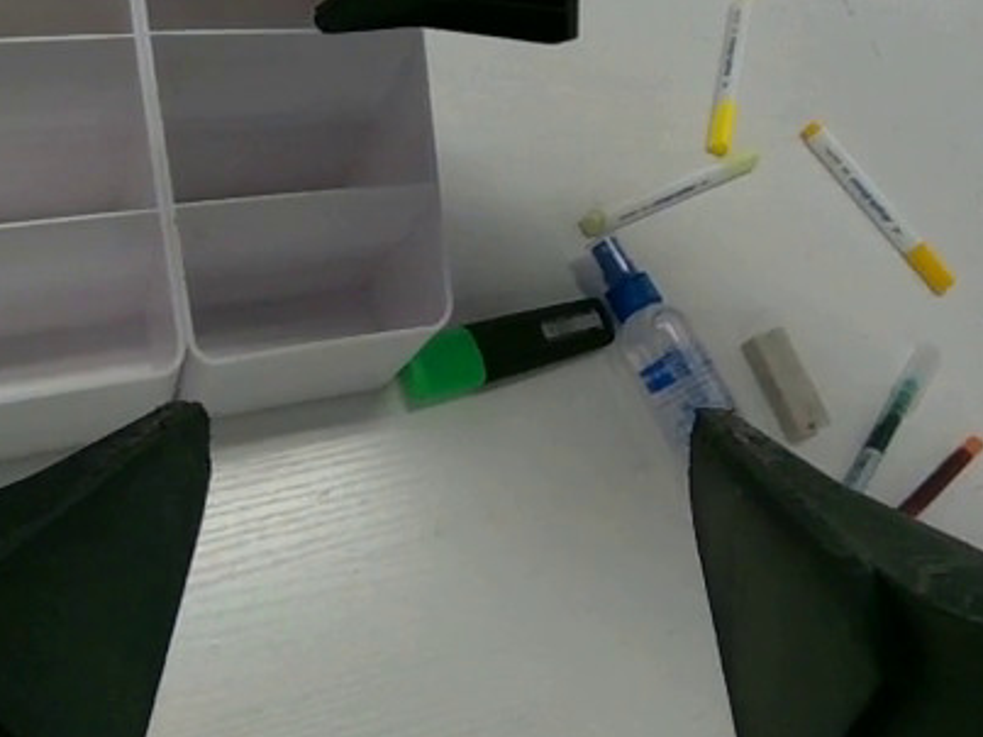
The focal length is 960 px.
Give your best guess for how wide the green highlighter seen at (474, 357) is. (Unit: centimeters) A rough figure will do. Maybe 3 cm.
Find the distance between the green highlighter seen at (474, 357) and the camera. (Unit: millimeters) 409 mm or so.
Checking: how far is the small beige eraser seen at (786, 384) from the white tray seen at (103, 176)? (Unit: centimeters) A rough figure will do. Approximately 33 cm.
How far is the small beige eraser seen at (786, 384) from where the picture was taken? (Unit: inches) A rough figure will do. I'd estimate 19 in.
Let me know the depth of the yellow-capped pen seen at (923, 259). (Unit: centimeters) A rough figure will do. The camera is 55 cm from the yellow-capped pen seen at (923, 259).
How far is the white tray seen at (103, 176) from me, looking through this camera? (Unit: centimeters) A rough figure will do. 37 cm, roughly.
